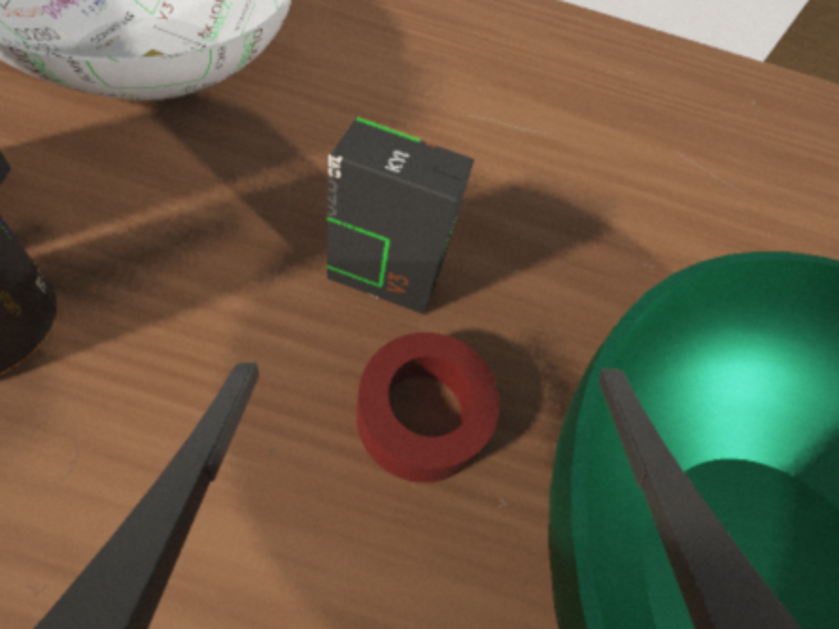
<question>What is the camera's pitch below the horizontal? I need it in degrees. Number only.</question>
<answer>58</answer>
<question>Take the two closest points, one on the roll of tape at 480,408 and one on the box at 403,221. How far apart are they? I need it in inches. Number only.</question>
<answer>0.8</answer>
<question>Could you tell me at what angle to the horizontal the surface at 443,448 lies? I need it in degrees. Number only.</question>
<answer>0</answer>
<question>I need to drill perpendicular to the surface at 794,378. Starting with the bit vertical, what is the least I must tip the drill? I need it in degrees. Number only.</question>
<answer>44</answer>
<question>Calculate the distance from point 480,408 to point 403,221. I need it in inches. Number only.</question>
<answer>3.0</answer>
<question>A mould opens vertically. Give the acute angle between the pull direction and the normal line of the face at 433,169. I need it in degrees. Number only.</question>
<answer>0</answer>
